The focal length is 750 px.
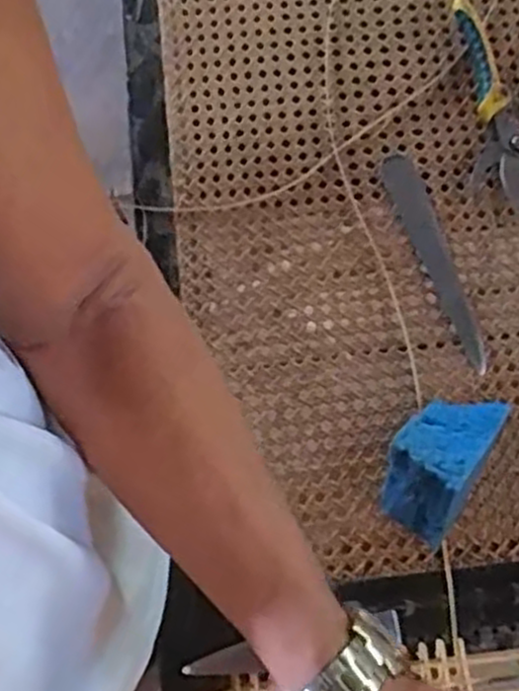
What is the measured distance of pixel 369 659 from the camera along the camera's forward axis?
1.089ft

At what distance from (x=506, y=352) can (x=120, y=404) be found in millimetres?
313

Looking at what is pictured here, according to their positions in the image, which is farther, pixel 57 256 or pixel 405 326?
pixel 405 326

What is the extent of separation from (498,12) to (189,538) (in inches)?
20.43

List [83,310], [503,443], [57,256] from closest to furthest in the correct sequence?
[57,256] < [83,310] < [503,443]

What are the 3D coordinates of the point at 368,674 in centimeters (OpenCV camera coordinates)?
(4.8, 14.5, 32.5)

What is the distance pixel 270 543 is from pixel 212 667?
0.212 meters

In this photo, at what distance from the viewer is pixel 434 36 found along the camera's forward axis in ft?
2.010

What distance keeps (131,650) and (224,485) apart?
178 millimetres

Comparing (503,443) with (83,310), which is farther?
(503,443)

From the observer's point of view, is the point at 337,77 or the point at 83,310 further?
the point at 337,77

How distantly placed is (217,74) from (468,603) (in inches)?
17.73

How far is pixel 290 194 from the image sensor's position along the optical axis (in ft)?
1.920

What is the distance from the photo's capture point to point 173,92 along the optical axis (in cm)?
60.9

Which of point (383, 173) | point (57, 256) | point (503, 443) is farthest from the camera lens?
point (383, 173)

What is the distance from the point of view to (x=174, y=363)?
0.346 m

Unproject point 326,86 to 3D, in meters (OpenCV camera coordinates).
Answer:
(0.056, -0.212, 0.607)

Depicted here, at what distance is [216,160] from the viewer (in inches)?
23.39

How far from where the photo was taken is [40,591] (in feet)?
1.103

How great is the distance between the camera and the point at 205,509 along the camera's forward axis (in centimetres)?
34.2

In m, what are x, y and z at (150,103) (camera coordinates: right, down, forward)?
(-0.086, -0.196, 0.612)

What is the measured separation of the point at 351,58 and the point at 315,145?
0.090m

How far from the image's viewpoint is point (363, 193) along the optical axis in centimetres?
58.0
